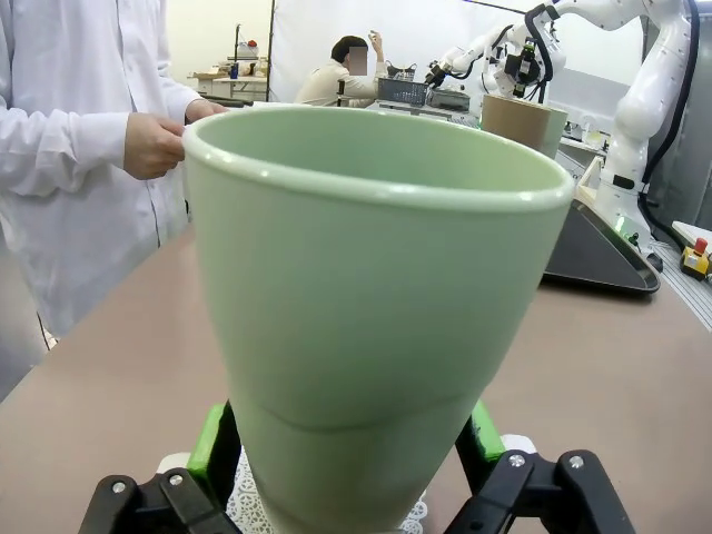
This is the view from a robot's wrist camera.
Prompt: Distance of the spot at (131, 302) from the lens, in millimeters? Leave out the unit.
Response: 279

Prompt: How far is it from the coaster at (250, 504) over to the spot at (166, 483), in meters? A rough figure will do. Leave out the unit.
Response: 0.09

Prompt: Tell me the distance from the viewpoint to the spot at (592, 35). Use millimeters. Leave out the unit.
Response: 2492

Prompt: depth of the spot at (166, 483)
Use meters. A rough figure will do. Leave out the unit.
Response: 0.09

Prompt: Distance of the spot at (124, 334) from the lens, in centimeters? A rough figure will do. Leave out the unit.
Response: 25

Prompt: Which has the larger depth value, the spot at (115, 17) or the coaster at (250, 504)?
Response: spot at (115, 17)

